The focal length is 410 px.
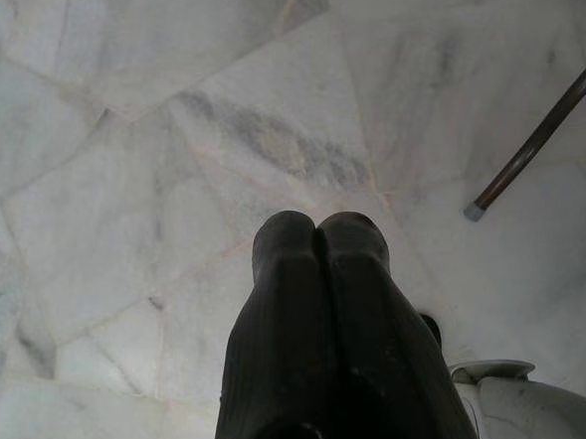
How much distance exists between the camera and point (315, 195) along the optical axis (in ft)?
2.265

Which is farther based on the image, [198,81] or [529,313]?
[198,81]

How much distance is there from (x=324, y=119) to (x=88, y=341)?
565mm

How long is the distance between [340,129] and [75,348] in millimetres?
599

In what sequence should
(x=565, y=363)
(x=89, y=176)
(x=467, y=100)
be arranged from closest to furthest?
(x=565, y=363) < (x=467, y=100) < (x=89, y=176)

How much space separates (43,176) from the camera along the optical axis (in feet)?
2.562

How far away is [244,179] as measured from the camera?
2.340 feet

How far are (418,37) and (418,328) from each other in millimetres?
755

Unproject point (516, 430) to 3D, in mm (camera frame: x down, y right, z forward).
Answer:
(141, 149, 278)

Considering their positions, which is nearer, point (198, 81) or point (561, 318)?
point (561, 318)

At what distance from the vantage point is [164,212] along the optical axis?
0.727 m

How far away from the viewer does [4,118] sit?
0.821 meters

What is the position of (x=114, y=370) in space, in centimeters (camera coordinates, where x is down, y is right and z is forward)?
(26.0, -30.5, 70.4)

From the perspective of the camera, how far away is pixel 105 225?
0.742 m

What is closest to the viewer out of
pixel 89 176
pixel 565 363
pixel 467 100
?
pixel 565 363

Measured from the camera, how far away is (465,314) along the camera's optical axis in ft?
2.069

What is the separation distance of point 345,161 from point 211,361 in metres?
0.399

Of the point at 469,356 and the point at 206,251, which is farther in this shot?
the point at 206,251

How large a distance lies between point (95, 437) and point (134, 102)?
597 millimetres

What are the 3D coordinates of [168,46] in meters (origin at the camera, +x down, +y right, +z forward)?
(-0.333, -0.238, 0.781)

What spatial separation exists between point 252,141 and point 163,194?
0.184 m

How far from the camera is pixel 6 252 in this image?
30.27 inches

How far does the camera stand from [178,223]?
2.363ft
